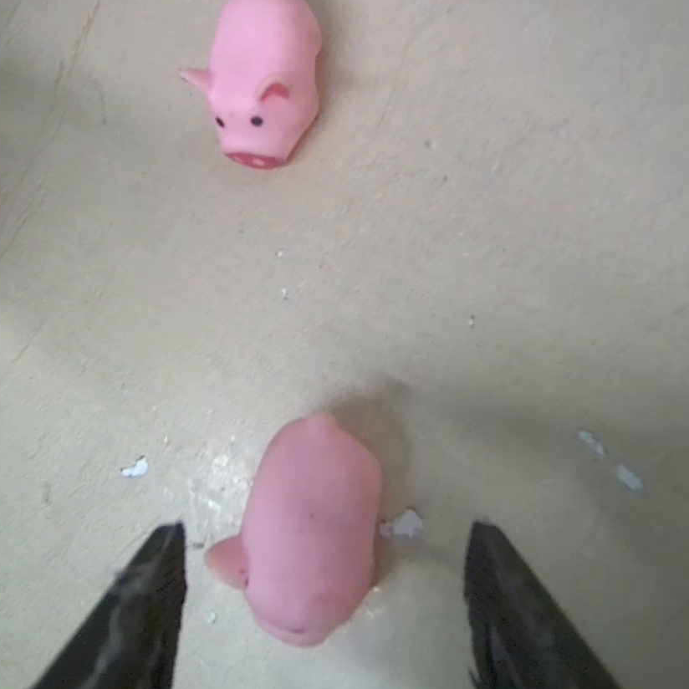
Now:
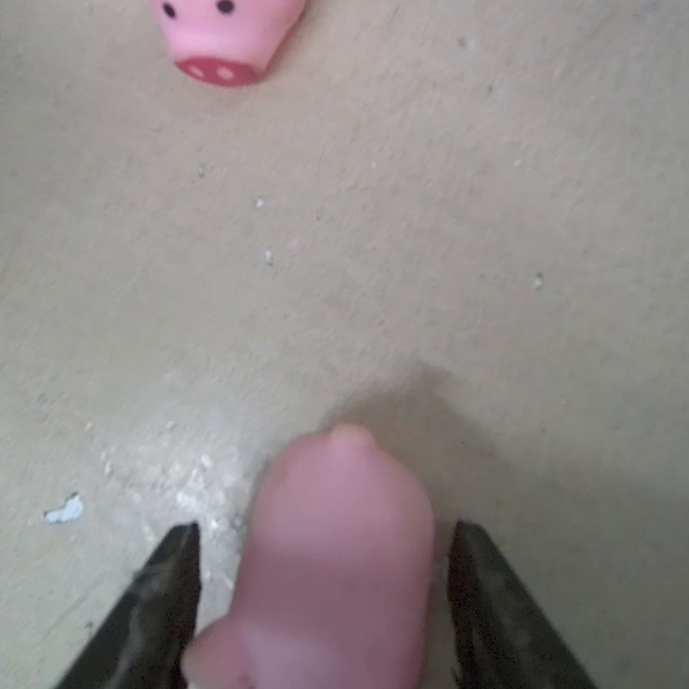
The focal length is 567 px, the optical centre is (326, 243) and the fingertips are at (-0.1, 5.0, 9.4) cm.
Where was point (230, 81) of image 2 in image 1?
[262, 166]
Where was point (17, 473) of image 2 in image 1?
[104, 440]
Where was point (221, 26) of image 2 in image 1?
[254, 133]
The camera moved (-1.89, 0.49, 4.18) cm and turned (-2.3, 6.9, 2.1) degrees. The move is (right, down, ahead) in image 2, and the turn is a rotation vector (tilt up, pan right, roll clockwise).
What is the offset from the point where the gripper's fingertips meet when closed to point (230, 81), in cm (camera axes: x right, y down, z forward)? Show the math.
Same point in image 1: (262, 166)
Lens distortion: small
With the camera's turn undone = (262, 166) rotated by (2.3, -6.9, -2.1) degrees = (188, 144)
Parallax in y = 144 - 81 = 63 px
Pixels from centre = 144 - 243 = -99 px
Depth = (focal length * move down - pixels from centre * move ahead) / parallax = (567 * 0.49 - (-99) * 4.18) / 63 = (277.83 - (-413.82)) / 63 = 691.65 / 63 = 11.0 cm
Right of the camera = (x - centre x) * depth / focal length = (230 - 326) * 11.0 / 567 = -1.9 cm
Down from the camera = (y - centre y) * depth / focal length = (81 - 243) * 11.0 / 567 = -3.1 cm
Offset = (right, down, depth) - fingertips = (-1.9, -3.1, 11.0) - (-0.1, 5.0, 9.4) = (-1.8, -8.1, 1.6) cm
Between the fingers? no
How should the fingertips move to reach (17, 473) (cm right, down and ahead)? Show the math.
Same point in image 1: (104, 440)
Lens distortion: small, but non-square pixels can throw off triangulation
Estimated depth ≈ 12.4 cm
Right of the camera ≈ -6.8 cm
Down from the camera ≈ 4.7 cm
Offset = (right, down, depth) - fingertips = (-6.8, 4.7, 12.4) - (-0.1, 5.0, 9.4) = (-6.7, -0.3, 3.0) cm
Between the fingers? no
